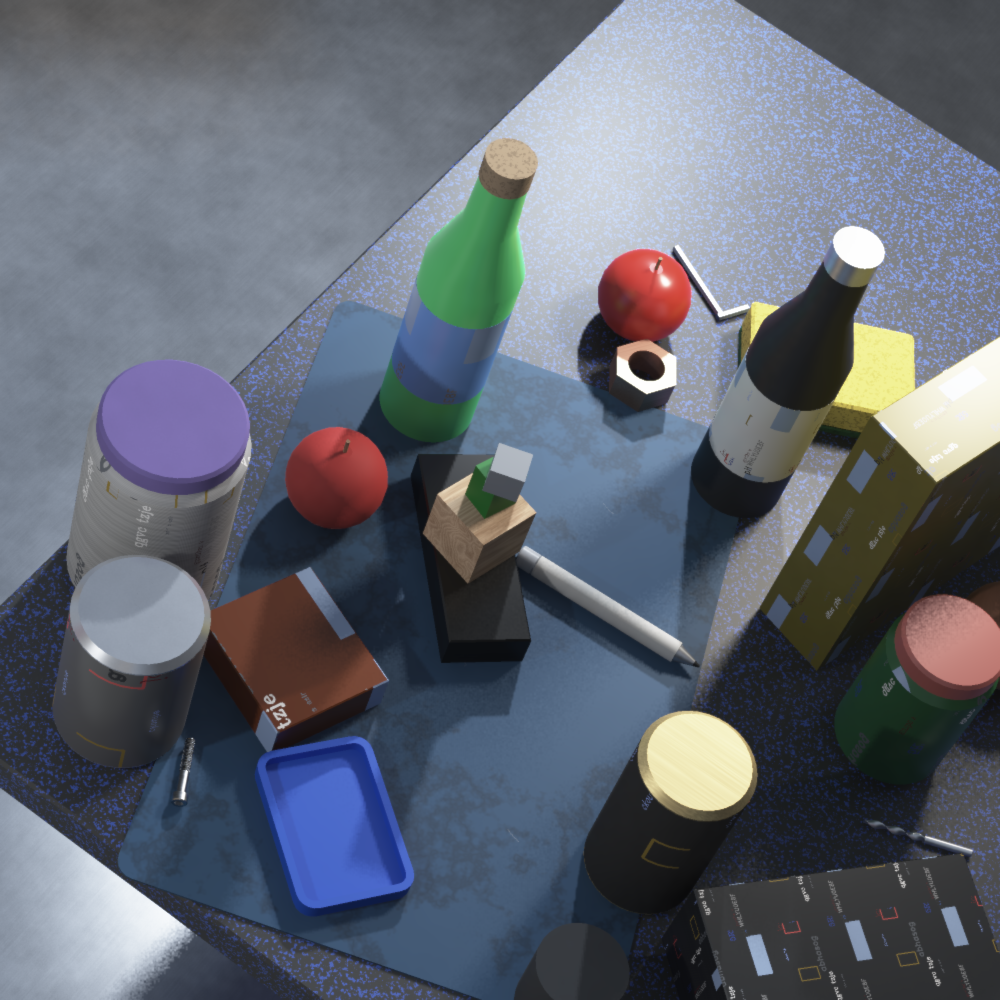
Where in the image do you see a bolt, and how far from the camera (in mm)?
[184, 773], 1443 mm

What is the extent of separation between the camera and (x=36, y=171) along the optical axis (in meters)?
2.486

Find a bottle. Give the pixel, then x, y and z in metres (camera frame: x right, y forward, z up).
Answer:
(461, 303), at (-0.022, 1.508, 0.113)

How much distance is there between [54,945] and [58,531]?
1.272ft

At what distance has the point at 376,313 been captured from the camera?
1.666 m

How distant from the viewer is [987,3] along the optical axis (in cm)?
293.3

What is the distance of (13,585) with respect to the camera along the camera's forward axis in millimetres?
2227

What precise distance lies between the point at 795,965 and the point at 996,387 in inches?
13.52

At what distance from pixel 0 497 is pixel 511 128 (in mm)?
704

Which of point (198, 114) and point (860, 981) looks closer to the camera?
point (860, 981)

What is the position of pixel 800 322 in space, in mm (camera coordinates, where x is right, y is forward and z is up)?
(173, 1512, 102)

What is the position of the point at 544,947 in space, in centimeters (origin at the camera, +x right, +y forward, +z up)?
(2.4, 138.6, -23.7)

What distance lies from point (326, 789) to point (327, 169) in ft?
3.978

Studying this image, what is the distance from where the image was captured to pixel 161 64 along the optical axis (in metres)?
2.599

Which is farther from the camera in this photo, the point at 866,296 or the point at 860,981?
the point at 866,296

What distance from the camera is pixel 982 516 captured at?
1572mm

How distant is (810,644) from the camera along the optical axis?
5.189 feet

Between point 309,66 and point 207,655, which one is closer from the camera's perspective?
point 207,655

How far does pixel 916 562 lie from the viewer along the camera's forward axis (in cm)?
154.5
